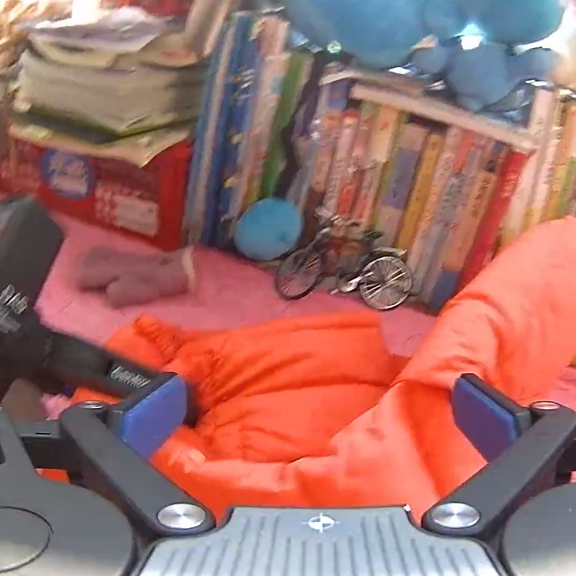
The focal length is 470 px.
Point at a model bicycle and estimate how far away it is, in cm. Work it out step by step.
Position in the image: (343, 252)
Edges: (290, 253), (407, 266)
Span in the image = √((407 - 290)² + (266 - 253)²) = 118 px
Actual span ≈ 13.7 cm
Distance = focal length × actual span / span in the image = 470 × 13.7 / 118 = 54.6 cm
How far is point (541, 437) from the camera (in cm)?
7.4
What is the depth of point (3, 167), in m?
0.538
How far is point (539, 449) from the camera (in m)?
0.070
